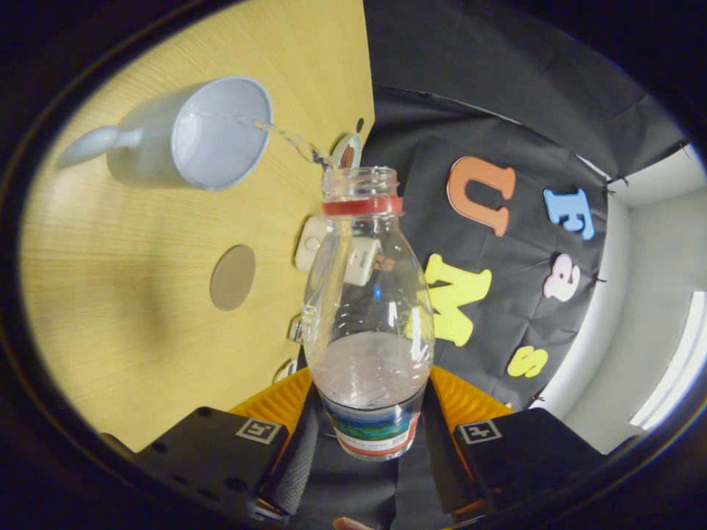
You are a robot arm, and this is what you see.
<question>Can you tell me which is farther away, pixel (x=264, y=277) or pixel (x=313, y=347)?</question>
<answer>pixel (x=264, y=277)</answer>
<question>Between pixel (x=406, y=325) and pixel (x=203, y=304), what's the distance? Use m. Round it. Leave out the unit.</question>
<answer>0.33</answer>
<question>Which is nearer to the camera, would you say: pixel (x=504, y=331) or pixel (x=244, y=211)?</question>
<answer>pixel (x=244, y=211)</answer>
